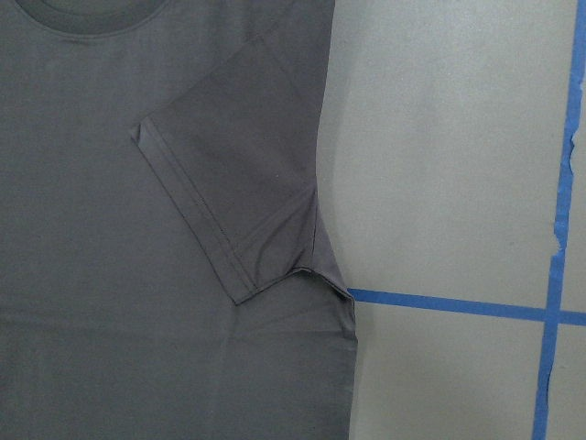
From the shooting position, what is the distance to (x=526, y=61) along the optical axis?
0.320 metres

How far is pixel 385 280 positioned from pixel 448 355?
0.075 m

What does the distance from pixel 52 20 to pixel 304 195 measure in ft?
0.902

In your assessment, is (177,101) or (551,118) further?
(177,101)

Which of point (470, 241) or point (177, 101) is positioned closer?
point (470, 241)

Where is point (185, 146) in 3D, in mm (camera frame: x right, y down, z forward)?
(-92, -61, 357)

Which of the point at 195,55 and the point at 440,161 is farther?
the point at 195,55

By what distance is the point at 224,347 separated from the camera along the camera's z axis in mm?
353

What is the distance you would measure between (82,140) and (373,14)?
26.7cm

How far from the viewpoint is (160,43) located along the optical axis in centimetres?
36.1

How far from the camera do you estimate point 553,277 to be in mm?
319

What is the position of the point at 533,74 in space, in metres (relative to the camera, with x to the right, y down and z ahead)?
(0.181, -0.109, 0.319)

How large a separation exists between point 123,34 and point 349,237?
261 mm

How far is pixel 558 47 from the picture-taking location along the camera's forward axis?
316mm

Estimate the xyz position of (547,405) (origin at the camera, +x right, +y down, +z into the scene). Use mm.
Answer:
(192, 142, 320)

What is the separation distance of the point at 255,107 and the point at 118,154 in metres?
0.126

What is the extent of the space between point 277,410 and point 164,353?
107 mm

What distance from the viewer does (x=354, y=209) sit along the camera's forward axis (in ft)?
1.114

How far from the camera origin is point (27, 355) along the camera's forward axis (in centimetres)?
38.0

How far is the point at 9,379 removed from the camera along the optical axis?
1.256ft

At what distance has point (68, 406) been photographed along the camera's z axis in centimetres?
37.4
